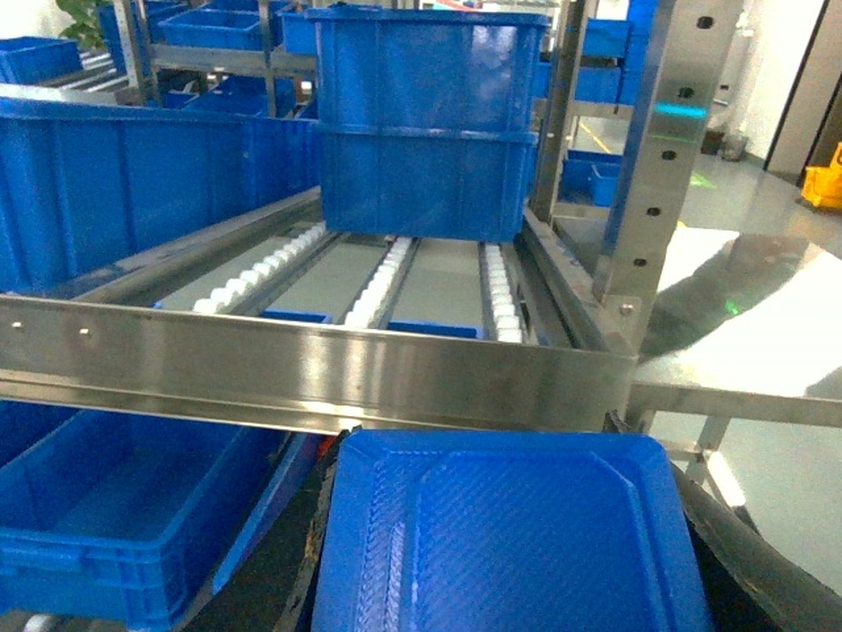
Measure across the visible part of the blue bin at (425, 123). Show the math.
Actual size ≈ 32.7 cm
Opposite edges: (319, 118), (529, 128)
Apparent size = √((529 - 319)² + (128 - 118)²) = 210 px
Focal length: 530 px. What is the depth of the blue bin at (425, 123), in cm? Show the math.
Distance from the camera = focal length · actual size / apparent size = 530 · 32.7 / 210 = 82.5 cm
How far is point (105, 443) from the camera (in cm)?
103.9
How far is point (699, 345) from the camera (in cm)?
72.7
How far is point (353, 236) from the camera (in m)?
0.919
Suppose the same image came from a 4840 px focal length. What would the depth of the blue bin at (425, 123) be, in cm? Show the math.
Distance from the camera = focal length · actual size / apparent size = 4840 · 32.7 / 210 = 753.7 cm
